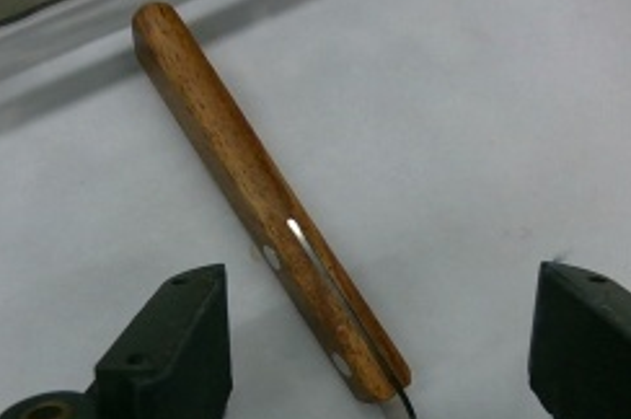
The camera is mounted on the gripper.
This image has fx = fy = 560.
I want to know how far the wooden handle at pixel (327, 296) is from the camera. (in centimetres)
~11.5 cm
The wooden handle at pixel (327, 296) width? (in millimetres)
~12 mm
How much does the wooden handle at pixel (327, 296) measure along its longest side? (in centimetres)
~9.7 cm
